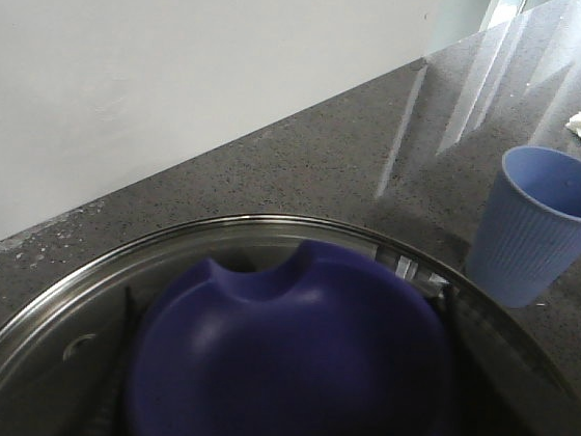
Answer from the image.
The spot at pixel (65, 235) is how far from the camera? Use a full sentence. Seen from the camera, the spot at pixel (65, 235) lies at a depth of 0.388 m.
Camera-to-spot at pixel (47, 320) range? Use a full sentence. The spot at pixel (47, 320) sits 0.156 m from the camera.
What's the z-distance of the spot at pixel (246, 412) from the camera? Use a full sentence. The camera sees the spot at pixel (246, 412) at a depth of 0.090 m.
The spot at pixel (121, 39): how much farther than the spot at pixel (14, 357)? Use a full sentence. From the camera, the spot at pixel (121, 39) is more distant than the spot at pixel (14, 357) by 0.203 m.
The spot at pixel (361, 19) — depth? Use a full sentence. The spot at pixel (361, 19) appears at a camera distance of 0.556 m.
